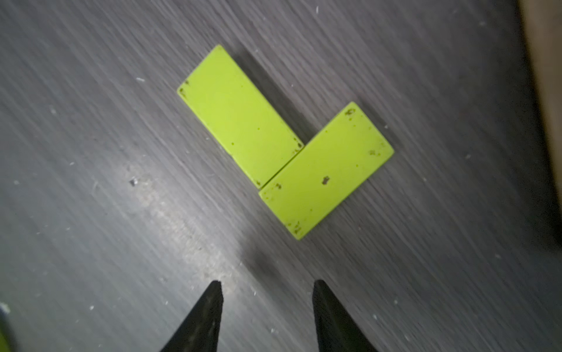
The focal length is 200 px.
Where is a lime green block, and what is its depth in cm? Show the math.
Position in the image: (350, 149)
Edge pixels: (276, 215), (374, 126)
Apparent span = √((374 - 276)² + (215 - 126)²) = 132 px
True span ≈ 5.9 cm
Depth = focal length · true span / apparent span = 200 · 5.9 / 132 = 8.9 cm
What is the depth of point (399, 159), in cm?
10.1
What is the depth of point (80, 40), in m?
0.110
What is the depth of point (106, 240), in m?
0.119
